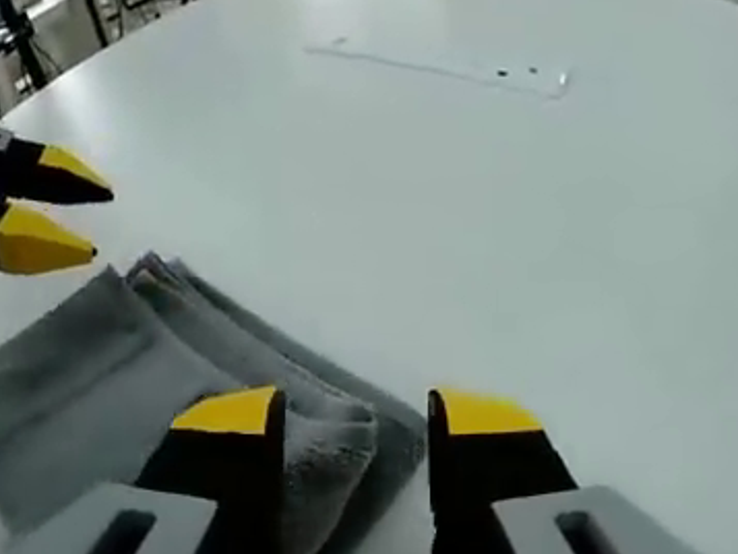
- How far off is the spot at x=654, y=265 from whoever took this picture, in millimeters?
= 220
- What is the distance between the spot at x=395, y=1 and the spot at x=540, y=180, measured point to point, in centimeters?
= 41.4
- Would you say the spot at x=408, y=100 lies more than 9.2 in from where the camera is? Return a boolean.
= true
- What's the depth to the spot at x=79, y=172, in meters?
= 0.194
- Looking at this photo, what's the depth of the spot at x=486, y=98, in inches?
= 13.5
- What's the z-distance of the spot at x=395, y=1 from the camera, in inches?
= 20.6
